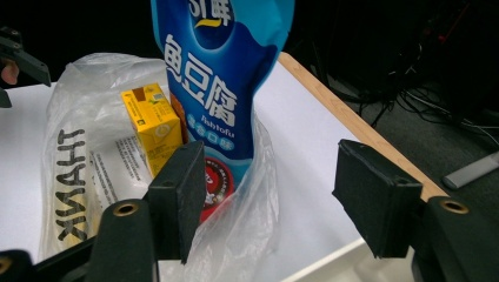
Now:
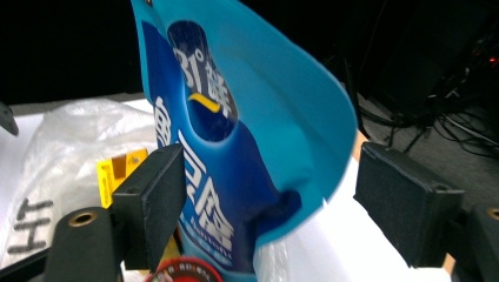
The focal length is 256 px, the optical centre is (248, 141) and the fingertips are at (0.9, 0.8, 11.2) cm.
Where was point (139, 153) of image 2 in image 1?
[152, 84]
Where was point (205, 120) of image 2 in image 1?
[209, 34]
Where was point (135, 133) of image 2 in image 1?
[145, 77]
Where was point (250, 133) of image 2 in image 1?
[244, 26]
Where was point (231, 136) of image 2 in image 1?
[230, 36]
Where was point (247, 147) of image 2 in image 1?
[243, 36]
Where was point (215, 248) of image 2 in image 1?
[222, 133]
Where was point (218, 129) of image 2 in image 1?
[220, 36]
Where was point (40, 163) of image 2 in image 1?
[64, 109]
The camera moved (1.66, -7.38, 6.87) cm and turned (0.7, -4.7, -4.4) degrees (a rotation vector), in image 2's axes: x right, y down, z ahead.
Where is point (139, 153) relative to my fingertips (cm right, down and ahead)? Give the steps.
Same point in image 1: (152, 84)
Lens distortion: small
Corrected for the turn = (152, 84) rotated by (-0.7, 4.7, 4.4) degrees = (180, 83)
Shift in y = 83 - 153 = -70 px
Pixels from centre = 83 - 141 = -58 px
Depth = (focal length · move down - pixels from centre · move ahead) / shift = (256 · (-7.38) - (-58) · 6.87) / (-70) = (-1889.28 - (-398.46)) / (-70) = -1490.82 / (-70) = 21.3 cm
Right of the camera = (x - centre x) · depth / focal length = (139 - 248) · 21.3 / 256 = -9.1 cm
Down from the camera = (y - centre y) · depth / focal length = (153 - 141) · 21.3 / 256 = 1.0 cm
Offset = (right, down, depth) - fingertips = (-9.1, 1.0, 21.3) - (0.9, 0.8, 11.2) = (-10.0, 0.2, 10.1) cm
Between the fingers? no
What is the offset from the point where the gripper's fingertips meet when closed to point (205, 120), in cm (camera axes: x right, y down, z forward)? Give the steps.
Same point in image 1: (209, 34)
Lens distortion: small
Corrected for the turn = (209, 34) rotated by (-0.7, 4.7, 4.4) degrees = (238, 37)
Shift in y = 37 - 120 = -83 px
Pixels from centre = 37 - 141 = -104 px
Depth = (focal length · move down - pixels from centre · move ahead) / shift = (256 · (-7.38) - (-104) · 6.87) / (-83) = (-1889.28 - (-714.48)) / (-83) = -1174.8 / (-83) = 14.2 cm
Right of the camera = (x - centre x) · depth / focal length = (205 - 248) · 14.2 / 256 = -2.4 cm
Down from the camera = (y - centre y) · depth / focal length = (120 - 141) · 14.2 / 256 = -1.2 cm
Offset = (right, down, depth) - fingertips = (-2.4, -1.2, 14.2) - (0.9, 0.8, 11.2) = (-3.3, -2.0, 3.0) cm
Between the fingers? no
